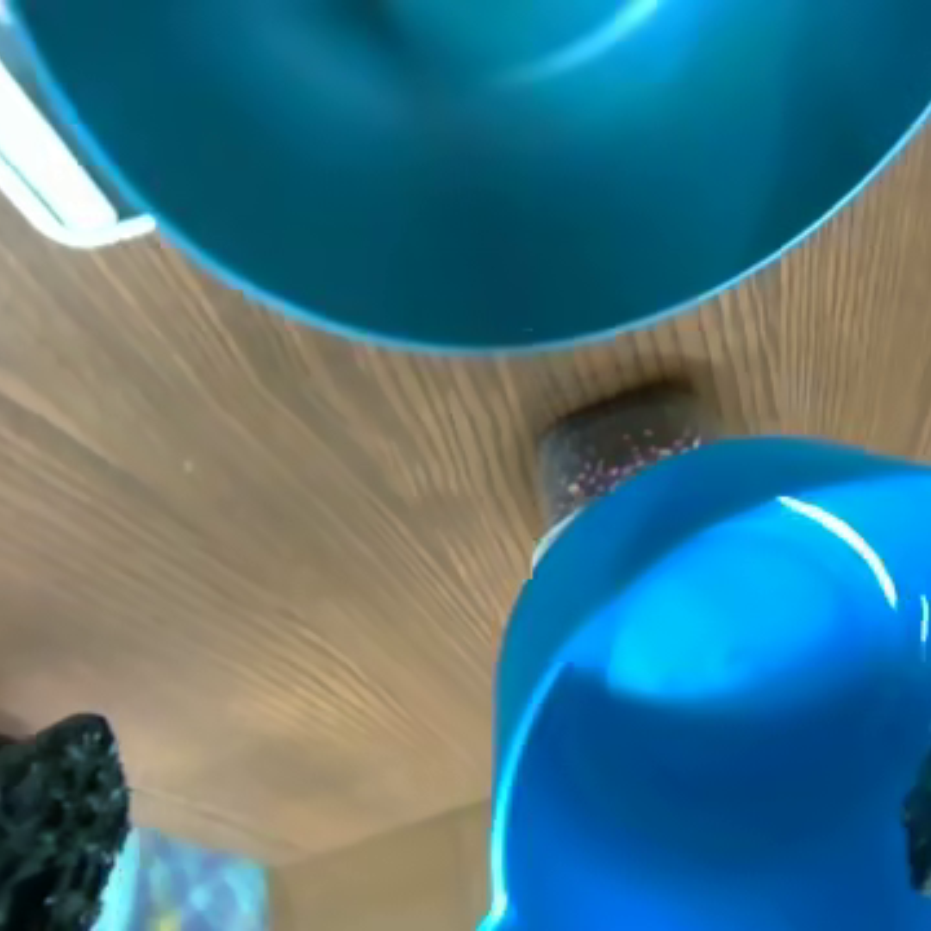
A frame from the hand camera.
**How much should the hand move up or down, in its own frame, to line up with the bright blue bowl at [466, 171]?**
0.046 m up.

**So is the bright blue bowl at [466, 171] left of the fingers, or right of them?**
Left.

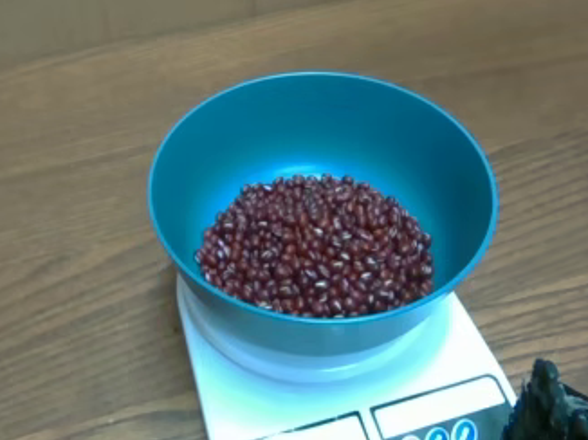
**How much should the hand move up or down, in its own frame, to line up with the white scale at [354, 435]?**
0.154 m down.

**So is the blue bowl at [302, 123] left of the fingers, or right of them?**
Right.

